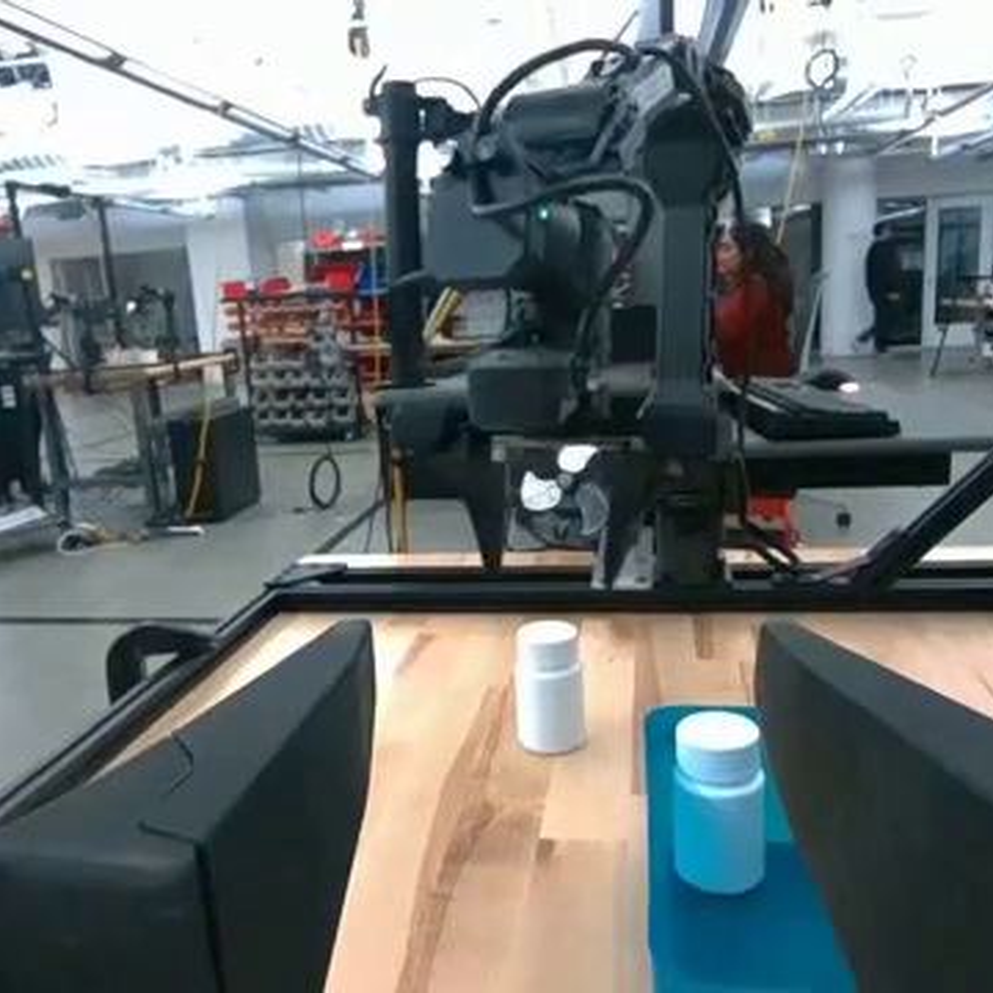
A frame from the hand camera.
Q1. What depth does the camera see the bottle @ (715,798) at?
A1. 37.6 cm

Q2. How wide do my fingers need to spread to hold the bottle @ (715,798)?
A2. 3.7 cm

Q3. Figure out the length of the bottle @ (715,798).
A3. 7.7 cm

